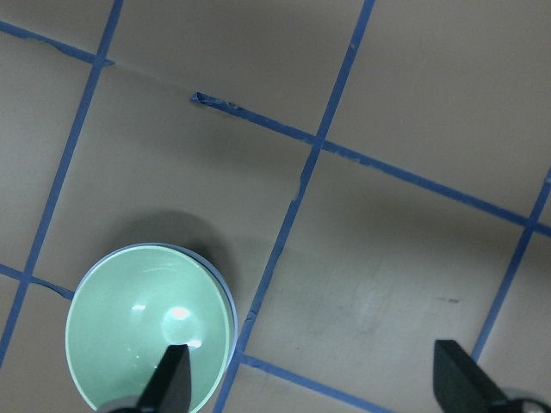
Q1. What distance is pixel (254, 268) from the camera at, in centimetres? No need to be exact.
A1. Roughly 44 centimetres from the viewpoint.

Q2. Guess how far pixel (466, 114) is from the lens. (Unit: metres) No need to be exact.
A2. Approximately 0.42 metres.

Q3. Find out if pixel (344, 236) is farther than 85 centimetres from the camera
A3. no

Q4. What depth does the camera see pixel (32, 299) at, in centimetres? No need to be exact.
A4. 44 centimetres, roughly.

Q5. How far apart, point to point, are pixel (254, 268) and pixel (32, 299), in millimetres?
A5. ~247 millimetres

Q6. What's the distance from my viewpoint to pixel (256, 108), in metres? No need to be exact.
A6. Depth: 0.42 metres.

